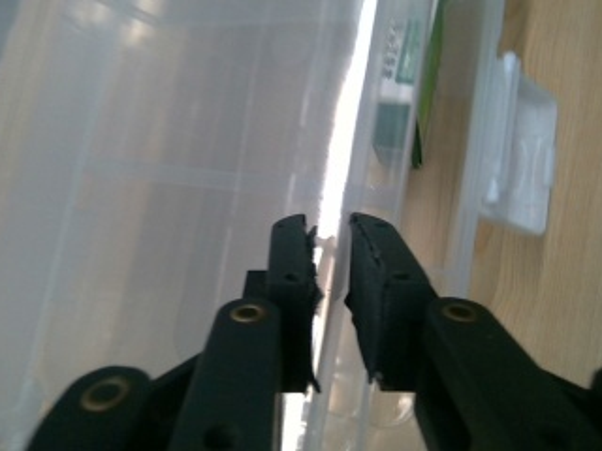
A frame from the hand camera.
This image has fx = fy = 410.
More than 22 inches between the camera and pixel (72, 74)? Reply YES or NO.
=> NO
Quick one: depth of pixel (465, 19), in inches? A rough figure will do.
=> Looks like 11 inches.
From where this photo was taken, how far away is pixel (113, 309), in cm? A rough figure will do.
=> Its depth is about 25 centimetres.
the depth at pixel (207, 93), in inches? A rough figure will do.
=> That's 9 inches.
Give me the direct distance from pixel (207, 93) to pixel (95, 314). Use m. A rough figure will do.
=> 0.15 metres
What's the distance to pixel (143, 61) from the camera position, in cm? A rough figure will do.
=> Roughly 26 centimetres from the viewpoint.
